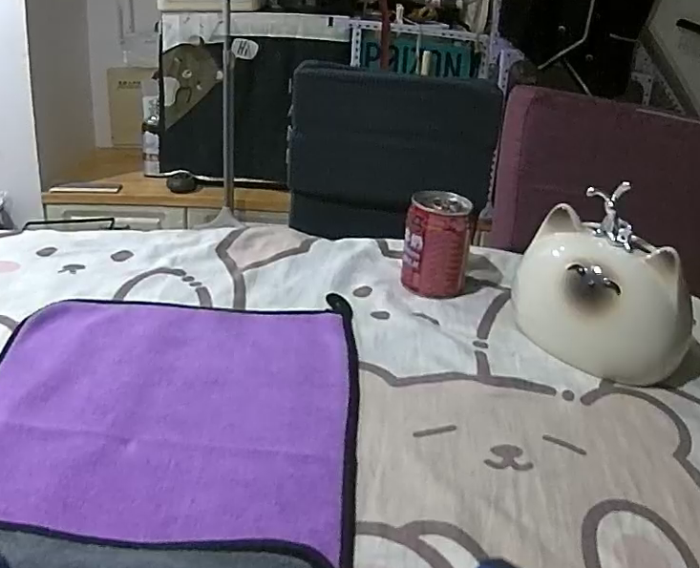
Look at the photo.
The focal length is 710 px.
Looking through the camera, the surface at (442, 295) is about 2.3 feet away.
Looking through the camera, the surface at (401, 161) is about 4.3 feet away.
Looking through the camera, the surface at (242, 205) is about 7.3 feet away.
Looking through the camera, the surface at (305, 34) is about 6.9 feet away.
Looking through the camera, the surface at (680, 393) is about 1.9 feet away.
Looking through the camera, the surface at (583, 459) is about 1.6 feet away.
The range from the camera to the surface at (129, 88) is 8.6 feet.
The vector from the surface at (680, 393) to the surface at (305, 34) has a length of 5.9 feet.
